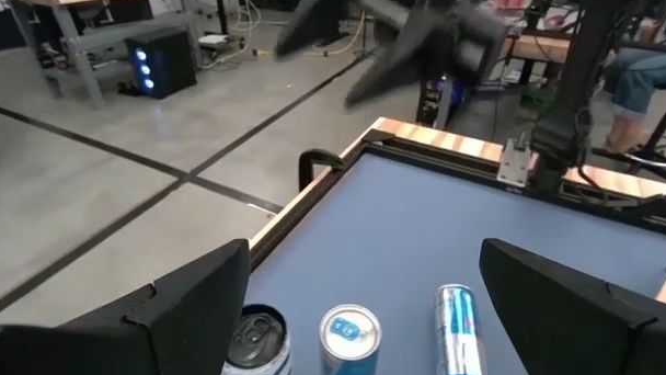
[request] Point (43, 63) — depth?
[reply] Around 128.4 in
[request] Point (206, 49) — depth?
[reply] Around 167.0 in
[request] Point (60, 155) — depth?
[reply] Around 88.5 in
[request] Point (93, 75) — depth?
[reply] Around 117.6 in
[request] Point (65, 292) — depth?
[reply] Around 54.1 in
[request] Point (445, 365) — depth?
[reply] Around 14.4 in
